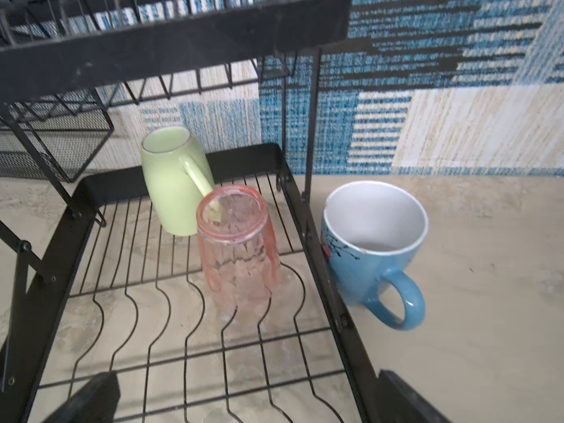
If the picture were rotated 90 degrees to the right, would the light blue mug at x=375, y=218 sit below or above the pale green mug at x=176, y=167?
below
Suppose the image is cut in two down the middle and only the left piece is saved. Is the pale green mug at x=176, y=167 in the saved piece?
yes
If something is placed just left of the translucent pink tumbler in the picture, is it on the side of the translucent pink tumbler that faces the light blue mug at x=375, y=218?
no
